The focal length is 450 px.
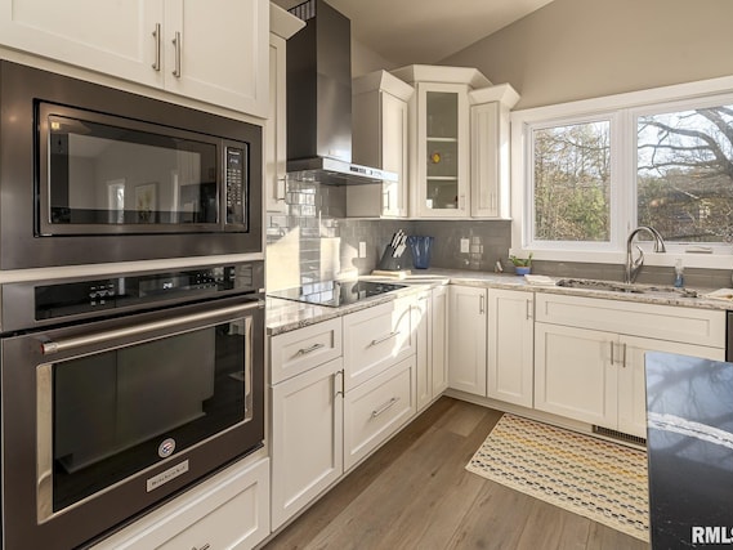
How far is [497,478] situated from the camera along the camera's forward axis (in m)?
2.28

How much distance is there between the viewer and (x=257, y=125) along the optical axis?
5.17ft

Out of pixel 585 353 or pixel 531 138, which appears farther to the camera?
pixel 531 138

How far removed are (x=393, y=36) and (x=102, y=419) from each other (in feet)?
10.4

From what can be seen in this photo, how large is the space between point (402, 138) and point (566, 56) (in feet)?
4.24

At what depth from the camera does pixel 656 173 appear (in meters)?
3.00

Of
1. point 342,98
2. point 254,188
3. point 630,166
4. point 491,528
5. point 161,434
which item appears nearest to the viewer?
point 161,434

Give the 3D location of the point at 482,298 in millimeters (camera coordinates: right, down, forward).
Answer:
(773, 155, 3029)

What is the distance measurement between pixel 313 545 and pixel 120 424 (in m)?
1.01

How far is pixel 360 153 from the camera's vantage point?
310cm

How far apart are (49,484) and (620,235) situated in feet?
10.9

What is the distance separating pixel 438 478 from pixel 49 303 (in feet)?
6.31

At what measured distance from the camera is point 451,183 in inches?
132

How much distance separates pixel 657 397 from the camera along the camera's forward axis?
103 centimetres

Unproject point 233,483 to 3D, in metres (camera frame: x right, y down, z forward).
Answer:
(-0.46, 0.72, 1.52)

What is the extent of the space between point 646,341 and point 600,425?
562 millimetres

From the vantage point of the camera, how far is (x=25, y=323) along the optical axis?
98 centimetres

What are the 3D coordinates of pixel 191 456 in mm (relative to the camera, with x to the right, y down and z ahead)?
(-549, 568, 1377)

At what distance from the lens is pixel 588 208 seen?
325 cm

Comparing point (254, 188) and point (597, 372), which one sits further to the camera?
point (597, 372)

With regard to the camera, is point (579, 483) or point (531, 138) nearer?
point (579, 483)

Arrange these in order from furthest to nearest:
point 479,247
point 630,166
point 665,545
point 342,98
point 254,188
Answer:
point 479,247 > point 630,166 > point 342,98 > point 254,188 > point 665,545

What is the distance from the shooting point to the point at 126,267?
118cm
